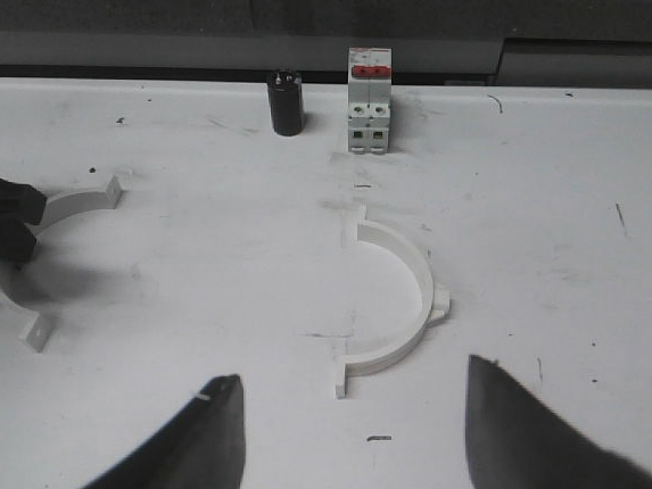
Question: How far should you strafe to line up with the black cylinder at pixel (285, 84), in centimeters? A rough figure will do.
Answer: left 6 centimeters

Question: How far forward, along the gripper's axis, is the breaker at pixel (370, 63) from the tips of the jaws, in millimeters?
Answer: 388 millimeters

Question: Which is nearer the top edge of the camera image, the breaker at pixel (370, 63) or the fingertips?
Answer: the breaker at pixel (370, 63)

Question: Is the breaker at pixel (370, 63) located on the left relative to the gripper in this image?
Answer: nope

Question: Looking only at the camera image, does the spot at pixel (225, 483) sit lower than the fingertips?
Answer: yep

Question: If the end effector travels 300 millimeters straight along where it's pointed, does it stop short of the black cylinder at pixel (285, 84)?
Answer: yep

